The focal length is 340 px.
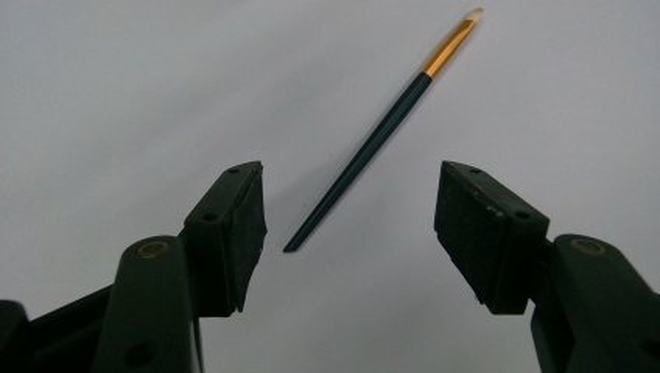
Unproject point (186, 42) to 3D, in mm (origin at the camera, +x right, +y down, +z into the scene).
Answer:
(-71, -71, 166)

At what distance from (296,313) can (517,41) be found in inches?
6.89

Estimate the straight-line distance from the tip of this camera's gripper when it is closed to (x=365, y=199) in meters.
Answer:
0.056

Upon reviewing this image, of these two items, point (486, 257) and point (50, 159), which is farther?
point (50, 159)

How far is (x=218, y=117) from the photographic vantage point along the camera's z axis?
0.166 metres

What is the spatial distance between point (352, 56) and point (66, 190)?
155 millimetres

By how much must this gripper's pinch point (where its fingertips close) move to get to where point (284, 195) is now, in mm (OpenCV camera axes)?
(-32, 2, 54)

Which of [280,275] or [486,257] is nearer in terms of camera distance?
[486,257]

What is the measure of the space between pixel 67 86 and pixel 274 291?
14.4 centimetres

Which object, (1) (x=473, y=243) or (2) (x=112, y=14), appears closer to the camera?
(1) (x=473, y=243)

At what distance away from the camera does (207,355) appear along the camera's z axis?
0.163 metres

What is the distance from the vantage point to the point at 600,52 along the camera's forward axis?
169mm

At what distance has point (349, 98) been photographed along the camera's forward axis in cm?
16.7

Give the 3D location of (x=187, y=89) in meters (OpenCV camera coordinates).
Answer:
(-0.070, -0.048, 0.166)

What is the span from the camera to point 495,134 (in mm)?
168

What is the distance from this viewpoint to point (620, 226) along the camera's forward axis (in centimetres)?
16.8

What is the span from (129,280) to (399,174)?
0.423 ft

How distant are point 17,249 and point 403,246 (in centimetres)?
18.8

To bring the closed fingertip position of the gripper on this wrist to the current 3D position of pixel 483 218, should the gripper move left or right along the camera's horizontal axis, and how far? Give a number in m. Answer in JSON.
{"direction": "right", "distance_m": 0.028}

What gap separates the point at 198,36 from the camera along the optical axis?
0.547 feet

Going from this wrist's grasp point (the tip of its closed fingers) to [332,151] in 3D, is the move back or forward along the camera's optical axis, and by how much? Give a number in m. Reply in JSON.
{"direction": "forward", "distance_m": 0.055}

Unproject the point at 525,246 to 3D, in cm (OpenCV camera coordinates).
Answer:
(4.3, 1.3, 7.5)

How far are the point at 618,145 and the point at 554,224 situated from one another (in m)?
0.052

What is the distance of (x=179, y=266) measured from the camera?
6.6cm

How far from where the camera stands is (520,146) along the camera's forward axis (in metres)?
0.168
